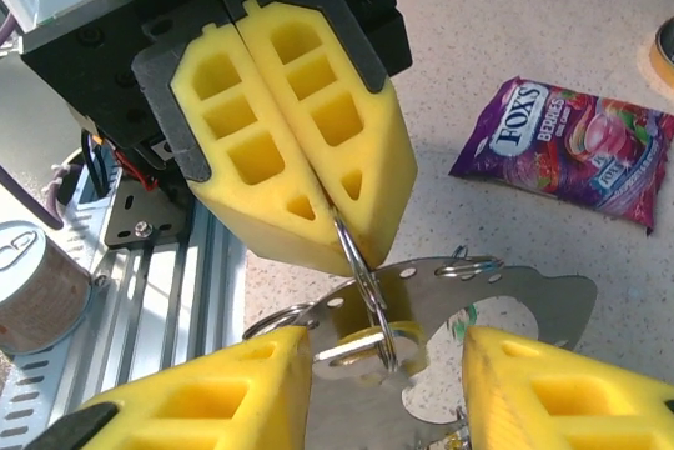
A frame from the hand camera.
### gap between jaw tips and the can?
Around 0.327 m, I'd say.

